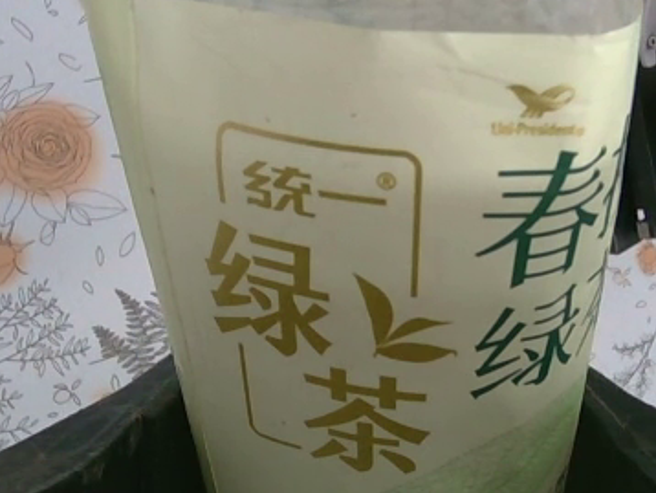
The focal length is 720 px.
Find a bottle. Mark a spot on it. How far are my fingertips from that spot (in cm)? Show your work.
Where the fingertips would meet: at (380, 350), depth ~ 14.9 cm
Bottle: at (363, 24), depth ~ 5.8 cm
Ahead = object depth - fingertip depth = 5.8 - 14.9 = -9.1 cm
Right of the fingertips ~ -0.2 cm
Down from the fingertips ~ -3.8 cm
Distance = sqrt(ahead**2 + right**2 + down**2) = sqrt((-9.1)**2 + (-0.2)**2 + (-3.8)**2) = 9.9 cm
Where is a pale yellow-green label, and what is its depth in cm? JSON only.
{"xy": [374, 211], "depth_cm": 6.6}
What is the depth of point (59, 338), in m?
0.318
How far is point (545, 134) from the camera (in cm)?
6.3
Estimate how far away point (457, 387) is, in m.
0.077
